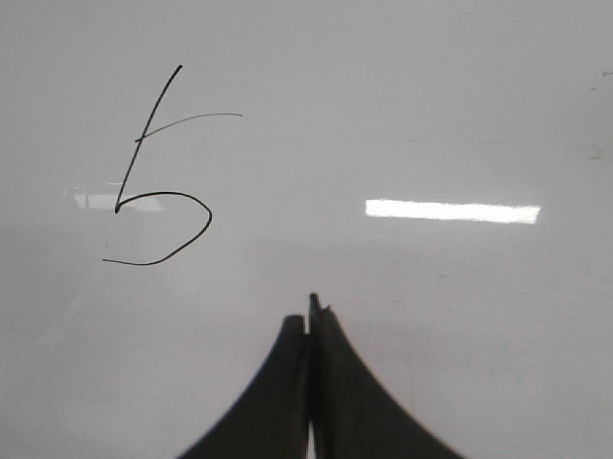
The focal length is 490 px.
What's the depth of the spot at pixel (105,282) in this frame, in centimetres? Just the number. 41.1
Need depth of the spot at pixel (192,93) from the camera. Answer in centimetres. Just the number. 39.8
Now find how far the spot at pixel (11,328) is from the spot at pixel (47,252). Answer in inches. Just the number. 2.9
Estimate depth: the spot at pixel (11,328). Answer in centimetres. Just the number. 42.7
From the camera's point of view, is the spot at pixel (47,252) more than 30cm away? Yes.
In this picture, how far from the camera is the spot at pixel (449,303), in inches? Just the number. 14.1
